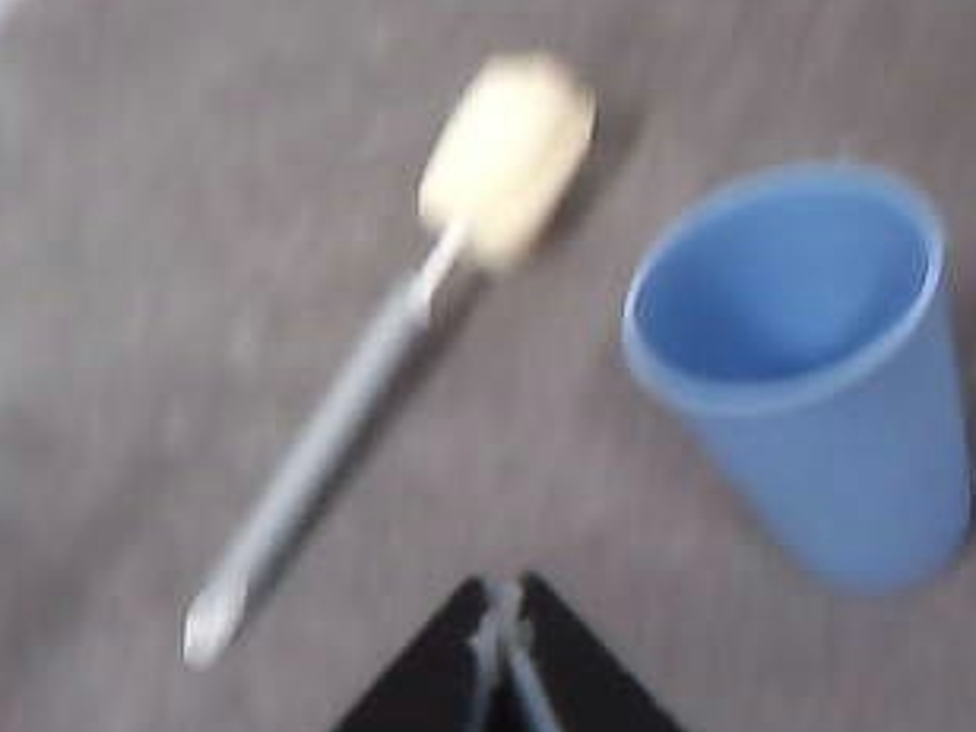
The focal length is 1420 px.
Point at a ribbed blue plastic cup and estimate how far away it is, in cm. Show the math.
Location: (784, 324)
Edges: (770, 171), (815, 574)
Apparent size = √((815 - 770)² + (574 - 171)²) = 406 px
Actual size ≈ 11.6 cm
Depth = focal length × actual size / apparent size = 1420 × 11.6 / 406 = 40.6 cm
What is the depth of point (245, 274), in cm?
66.9
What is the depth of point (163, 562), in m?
0.557
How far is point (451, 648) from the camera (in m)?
0.113
